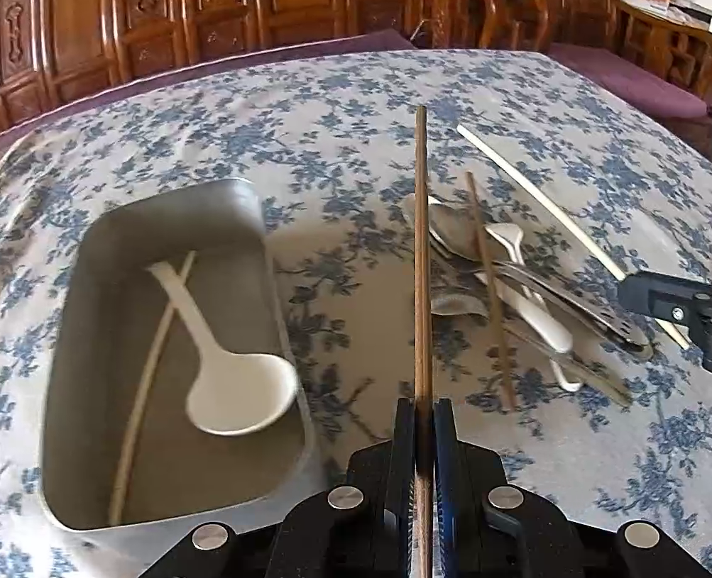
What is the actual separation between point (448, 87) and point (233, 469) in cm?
52.3

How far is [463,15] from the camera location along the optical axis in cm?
83.4

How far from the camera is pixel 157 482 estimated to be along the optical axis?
18.5cm

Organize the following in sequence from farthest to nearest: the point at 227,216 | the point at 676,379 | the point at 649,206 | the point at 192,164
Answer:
the point at 192,164, the point at 649,206, the point at 227,216, the point at 676,379

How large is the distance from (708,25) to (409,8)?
1.283 meters

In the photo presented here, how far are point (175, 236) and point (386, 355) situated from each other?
0.550ft

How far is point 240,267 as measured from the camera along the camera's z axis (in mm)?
288

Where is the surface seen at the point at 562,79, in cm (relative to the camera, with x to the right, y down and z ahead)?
(32.0, -34.6, 59.1)

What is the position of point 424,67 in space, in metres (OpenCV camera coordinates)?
(0.094, -0.341, 0.601)

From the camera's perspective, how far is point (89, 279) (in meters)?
0.235

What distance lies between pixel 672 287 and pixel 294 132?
1.258 feet

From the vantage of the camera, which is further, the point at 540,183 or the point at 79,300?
the point at 540,183

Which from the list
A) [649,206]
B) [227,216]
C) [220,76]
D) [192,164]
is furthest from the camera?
[220,76]

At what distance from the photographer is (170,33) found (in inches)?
41.51

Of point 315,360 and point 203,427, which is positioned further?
point 315,360

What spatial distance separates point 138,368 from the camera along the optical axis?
232 millimetres

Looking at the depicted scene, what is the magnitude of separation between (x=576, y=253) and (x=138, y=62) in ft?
4.332

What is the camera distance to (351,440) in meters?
0.201

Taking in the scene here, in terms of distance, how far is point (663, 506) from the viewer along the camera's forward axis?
0.510 ft

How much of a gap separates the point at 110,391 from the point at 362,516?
20.7 centimetres

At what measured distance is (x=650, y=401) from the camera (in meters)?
0.199

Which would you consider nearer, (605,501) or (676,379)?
(605,501)

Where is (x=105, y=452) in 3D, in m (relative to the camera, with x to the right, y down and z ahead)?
(-0.135, 0.082, 0.191)
